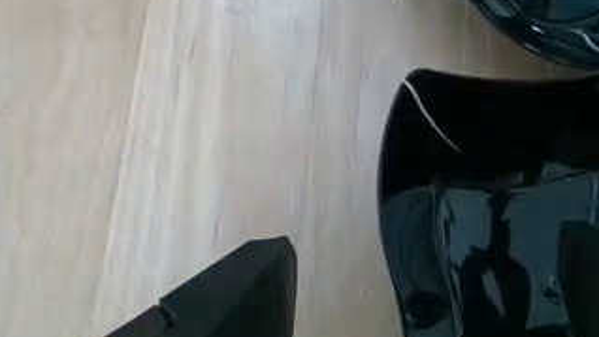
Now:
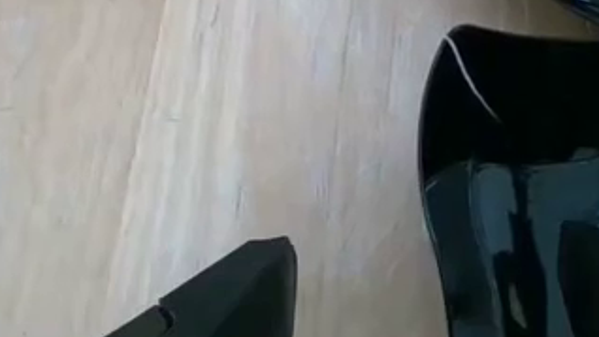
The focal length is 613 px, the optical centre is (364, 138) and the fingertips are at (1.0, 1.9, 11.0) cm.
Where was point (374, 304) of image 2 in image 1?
[347, 324]
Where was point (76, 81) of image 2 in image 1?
[59, 117]
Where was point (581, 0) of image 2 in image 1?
[537, 34]
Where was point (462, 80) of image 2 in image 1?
[422, 117]
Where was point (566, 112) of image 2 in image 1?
[519, 147]
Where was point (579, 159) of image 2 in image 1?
[542, 181]
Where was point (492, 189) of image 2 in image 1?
[455, 215]
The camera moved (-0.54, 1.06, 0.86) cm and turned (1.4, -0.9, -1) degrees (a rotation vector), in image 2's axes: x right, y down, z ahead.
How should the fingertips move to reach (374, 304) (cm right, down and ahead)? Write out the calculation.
Match in image 1: (347, 324)
Lens distortion: small
With the camera's turn undone = (347, 324) rotated by (-1.4, 0.9, 1) degrees = (353, 340)
Disparity in y = 340 − 304 = 36 px
Pixels from centre = 340 − 138 = 202 px
Depth = (focal length × move down − pixels from centre × move ahead) ÷ disparity = (613 × 1.06 − 202 × 0.86) ÷ 36 = (649.78 − 173.72) ÷ 36 = 476.06 ÷ 36 = 13.2 cm
Right of the camera = (x − centre x) × depth ÷ focal length = (374 − 364) × 13.2 ÷ 613 = 0.2 cm
Down from the camera = (y − centre y) × depth ÷ focal length = (304 − 138) × 13.2 ÷ 613 = 3.6 cm
From the fingertips = (right, down, depth) − fingertips = (0.2, 3.6, 13.2) − (1.0, 1.9, 11.0) = (-0.8, 1.7, 2.2) cm
Between the fingers? no
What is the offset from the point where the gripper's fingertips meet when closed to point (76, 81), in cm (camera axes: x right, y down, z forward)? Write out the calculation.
Match in image 1: (59, 117)
Lens distortion: small
With the camera's turn undone = (59, 117) rotated by (-1.4, 0.9, 1) degrees = (71, 127)
Disparity in y = 127 − 81 = 46 px
Pixels from centre = 127 − 138 = -11 px
Depth = (focal length × move down − pixels from centre × move ahead) ÷ disparity = (613 × 1.06 − (-11) × 0.86) ÷ 46 = (649.78 − (-9.46)) ÷ 46 = 659.24 ÷ 46 = 14.3 cm
Right of the camera = (x − centre x) × depth ÷ focal length = (76 − 364) × 14.3 ÷ 613 = -6.7 cm
Down from the camera = (y − centre y) × depth ÷ focal length = (81 − 138) × 14.3 ÷ 613 = -1.3 cm
From the fingertips = (right, down, depth) − fingertips = (-6.7, -1.3, 14.3) − (1.0, 1.9, 11.0) = (-7.7, -3.2, 3.3) cm
Between the fingers? no
